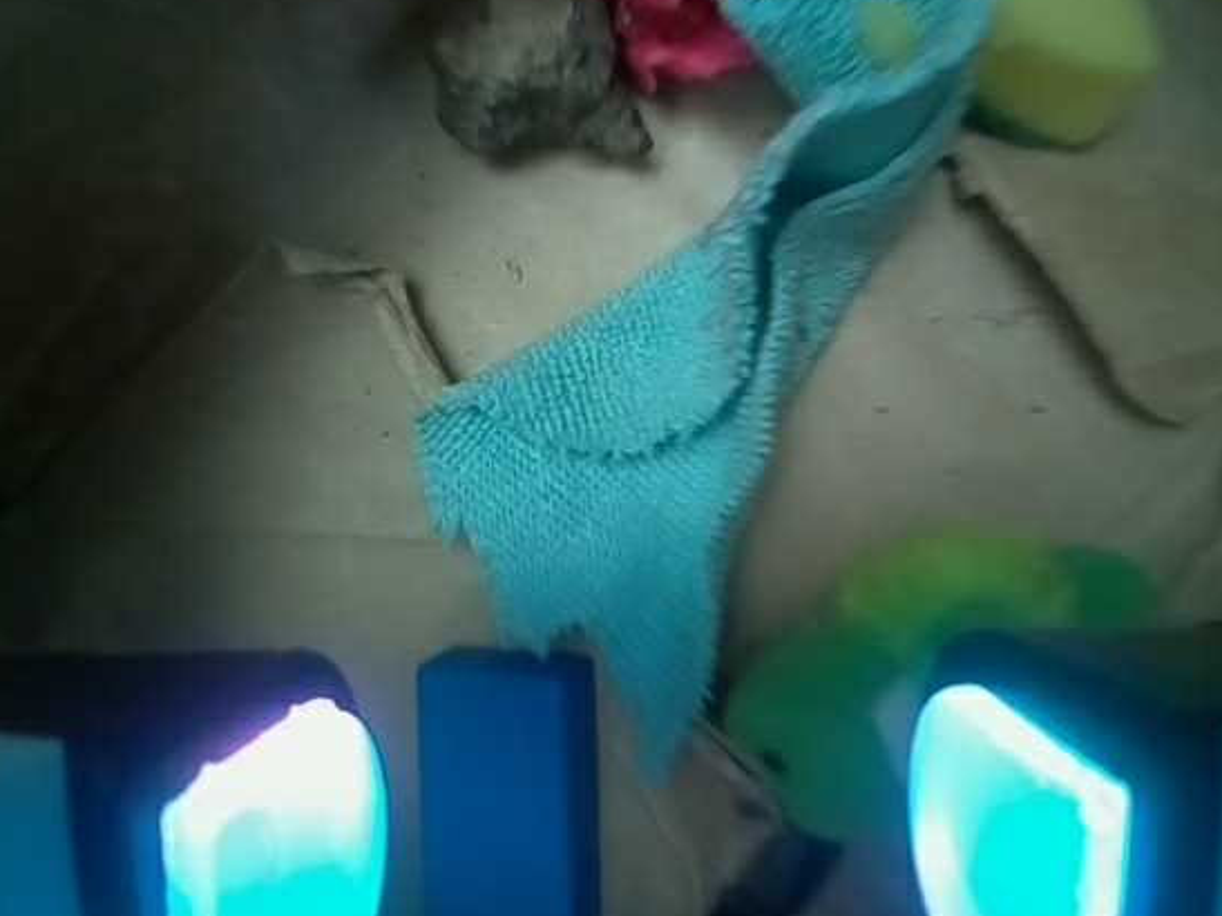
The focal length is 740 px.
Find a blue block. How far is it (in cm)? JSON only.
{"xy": [506, 716], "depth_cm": 15.6}
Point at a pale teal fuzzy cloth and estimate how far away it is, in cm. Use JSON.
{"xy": [599, 459], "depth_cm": 16.4}
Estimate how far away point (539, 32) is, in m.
0.145
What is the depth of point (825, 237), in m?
0.145
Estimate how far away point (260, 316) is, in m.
0.181
